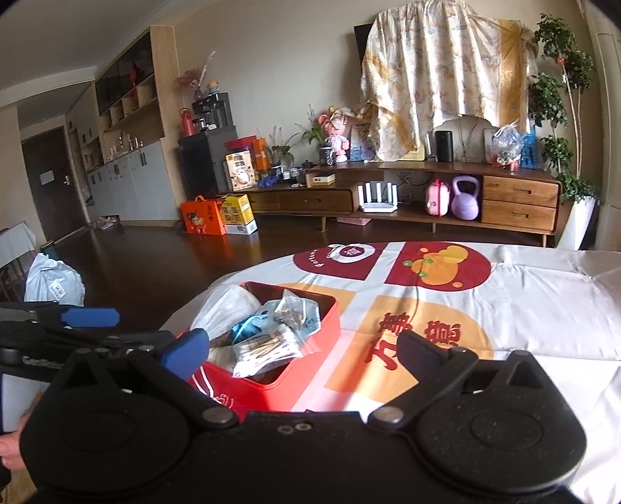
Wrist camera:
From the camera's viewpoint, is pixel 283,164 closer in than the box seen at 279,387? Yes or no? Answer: no
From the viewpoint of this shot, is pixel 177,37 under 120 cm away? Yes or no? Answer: no
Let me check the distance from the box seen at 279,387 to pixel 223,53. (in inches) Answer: 110.5
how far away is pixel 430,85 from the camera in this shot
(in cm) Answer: 141.7
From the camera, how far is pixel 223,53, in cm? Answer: 205.5
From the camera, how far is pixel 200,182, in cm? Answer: 244.0
